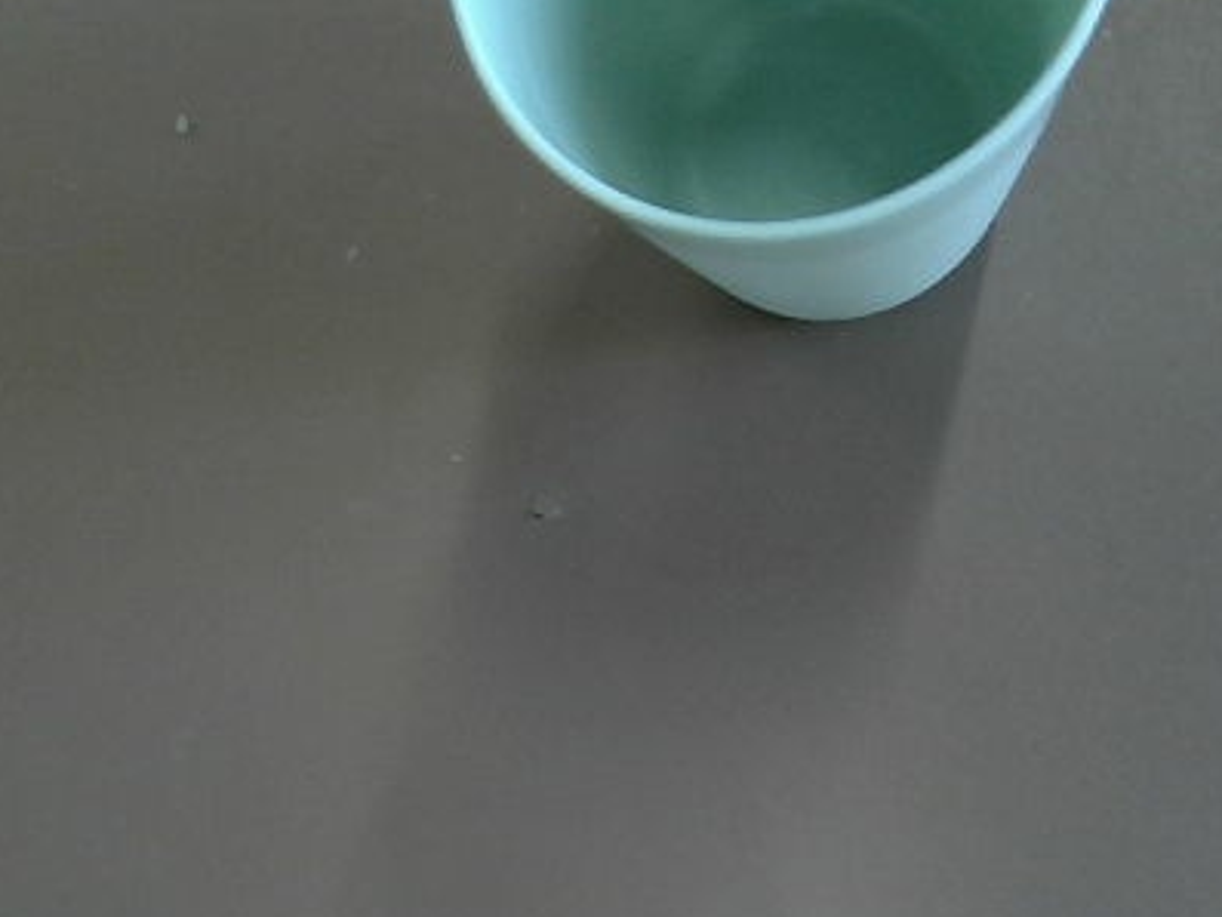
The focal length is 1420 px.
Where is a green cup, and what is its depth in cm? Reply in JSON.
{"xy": [795, 72], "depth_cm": 24.0}
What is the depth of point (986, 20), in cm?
21.9
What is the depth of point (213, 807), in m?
0.254
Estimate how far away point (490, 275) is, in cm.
24.9
